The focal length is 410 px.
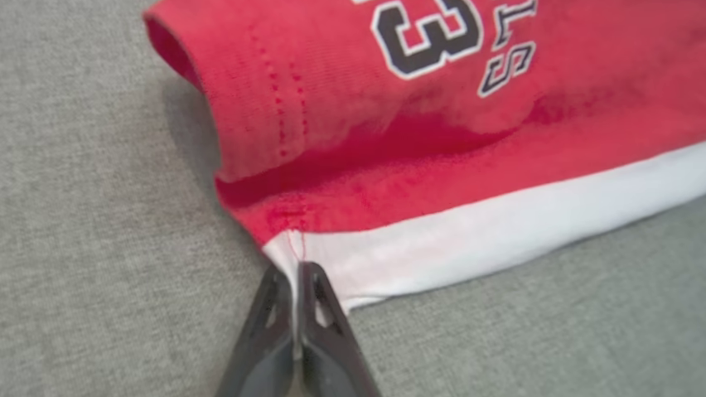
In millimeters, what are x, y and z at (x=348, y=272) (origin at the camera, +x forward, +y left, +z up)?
(104, 1, -19)

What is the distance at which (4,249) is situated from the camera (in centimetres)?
8.0

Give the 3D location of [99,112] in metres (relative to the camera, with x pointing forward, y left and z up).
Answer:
(0.109, 0.071, 0.024)

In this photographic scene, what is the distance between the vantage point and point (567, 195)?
0.449 ft

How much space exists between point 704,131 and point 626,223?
46 millimetres

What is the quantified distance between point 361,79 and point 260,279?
0.170 feet

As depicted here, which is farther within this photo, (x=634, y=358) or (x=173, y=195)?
(x=634, y=358)

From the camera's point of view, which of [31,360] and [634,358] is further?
[634,358]

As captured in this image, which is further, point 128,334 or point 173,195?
point 173,195

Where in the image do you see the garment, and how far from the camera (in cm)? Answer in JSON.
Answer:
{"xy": [481, 94], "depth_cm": 12.1}

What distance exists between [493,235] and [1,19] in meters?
0.167

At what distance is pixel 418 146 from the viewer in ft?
0.395

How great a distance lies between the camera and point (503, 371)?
4.15 inches

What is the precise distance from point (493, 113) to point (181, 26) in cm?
9.0

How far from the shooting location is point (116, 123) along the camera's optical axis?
109mm

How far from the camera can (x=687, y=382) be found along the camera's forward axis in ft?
0.415

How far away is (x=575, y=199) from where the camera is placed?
0.451ft

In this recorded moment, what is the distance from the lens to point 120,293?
0.083 metres
